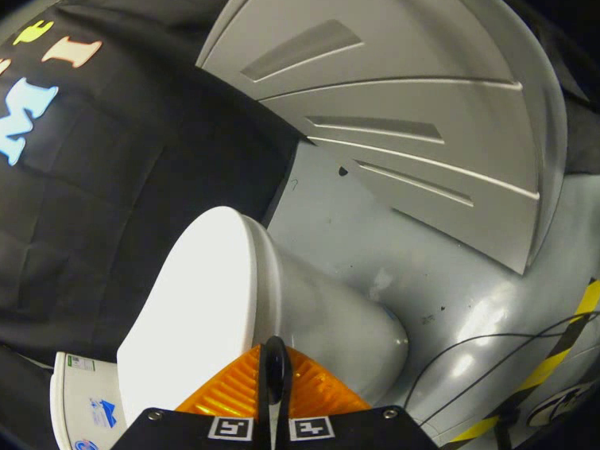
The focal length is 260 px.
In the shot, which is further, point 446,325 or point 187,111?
point 187,111

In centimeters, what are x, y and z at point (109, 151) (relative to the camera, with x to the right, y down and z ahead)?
(-69.8, -33.1, 74.5)

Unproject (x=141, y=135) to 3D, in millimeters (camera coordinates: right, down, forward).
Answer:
(-591, -405, 809)

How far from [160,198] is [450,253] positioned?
97.9 cm

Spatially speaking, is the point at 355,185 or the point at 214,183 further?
the point at 214,183

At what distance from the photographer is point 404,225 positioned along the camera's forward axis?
640mm

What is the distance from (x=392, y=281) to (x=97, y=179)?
1.043 meters

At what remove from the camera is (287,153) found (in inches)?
49.24

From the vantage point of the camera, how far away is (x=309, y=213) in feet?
3.011

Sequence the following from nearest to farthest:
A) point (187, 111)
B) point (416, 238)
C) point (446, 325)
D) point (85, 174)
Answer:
point (446, 325)
point (416, 238)
point (85, 174)
point (187, 111)

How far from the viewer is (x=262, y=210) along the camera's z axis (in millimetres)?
1198

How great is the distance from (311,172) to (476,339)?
2.898 ft

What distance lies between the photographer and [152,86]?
2.563ft

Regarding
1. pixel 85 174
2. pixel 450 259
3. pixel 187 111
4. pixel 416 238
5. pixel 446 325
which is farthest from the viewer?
pixel 187 111

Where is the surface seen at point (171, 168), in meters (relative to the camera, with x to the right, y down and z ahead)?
(-0.496, -0.259, 0.909)

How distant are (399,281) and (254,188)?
2.640ft

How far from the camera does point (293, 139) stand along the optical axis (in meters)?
1.251

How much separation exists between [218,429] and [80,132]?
1.098 meters

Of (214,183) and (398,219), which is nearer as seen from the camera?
(398,219)

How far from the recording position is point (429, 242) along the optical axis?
1.872ft

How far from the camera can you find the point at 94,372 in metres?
0.310

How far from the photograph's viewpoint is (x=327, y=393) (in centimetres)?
8.8

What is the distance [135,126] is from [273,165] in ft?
2.172
